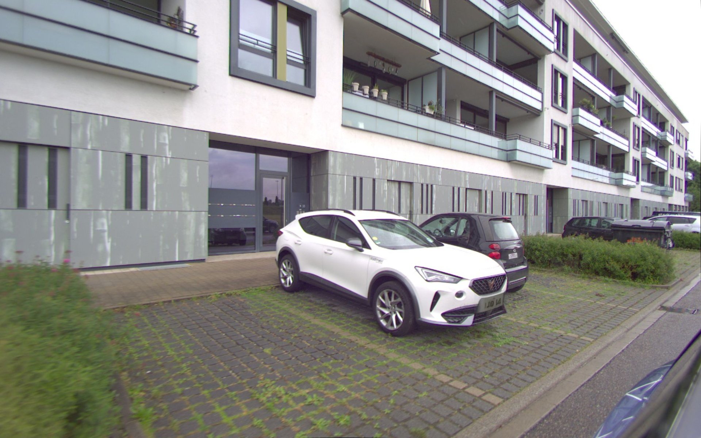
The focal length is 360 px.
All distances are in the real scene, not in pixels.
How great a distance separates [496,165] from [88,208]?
17.7 m

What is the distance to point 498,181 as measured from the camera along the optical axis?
62.9ft

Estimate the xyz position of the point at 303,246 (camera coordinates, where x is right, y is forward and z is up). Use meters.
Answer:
(-0.73, 6.34, -0.53)

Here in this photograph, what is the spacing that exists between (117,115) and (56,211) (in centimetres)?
234

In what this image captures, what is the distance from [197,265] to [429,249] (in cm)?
607

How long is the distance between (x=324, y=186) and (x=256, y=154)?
2466mm

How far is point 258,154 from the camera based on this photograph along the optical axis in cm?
1147

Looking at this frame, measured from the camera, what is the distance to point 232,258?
32.7 feet

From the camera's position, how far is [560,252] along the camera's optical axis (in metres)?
9.98

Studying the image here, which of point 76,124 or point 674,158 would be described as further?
point 674,158

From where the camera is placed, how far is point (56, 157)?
752cm

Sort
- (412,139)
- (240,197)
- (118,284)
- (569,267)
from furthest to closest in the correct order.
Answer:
(412,139), (240,197), (569,267), (118,284)

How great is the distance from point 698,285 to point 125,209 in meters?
13.5

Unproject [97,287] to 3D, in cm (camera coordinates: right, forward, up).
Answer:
(-432, 630, -122)

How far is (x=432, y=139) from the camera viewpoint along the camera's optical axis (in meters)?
15.6

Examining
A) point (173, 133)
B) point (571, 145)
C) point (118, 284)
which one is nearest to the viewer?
point (118, 284)

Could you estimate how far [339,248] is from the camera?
556 centimetres

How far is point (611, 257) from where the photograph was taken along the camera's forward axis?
9.00 m

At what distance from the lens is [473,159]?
17574 millimetres

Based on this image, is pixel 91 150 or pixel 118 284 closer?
pixel 118 284

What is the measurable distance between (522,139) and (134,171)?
76.1 feet

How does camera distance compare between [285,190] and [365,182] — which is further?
[365,182]

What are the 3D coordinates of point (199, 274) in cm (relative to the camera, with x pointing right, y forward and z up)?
(-308, 766, -121)
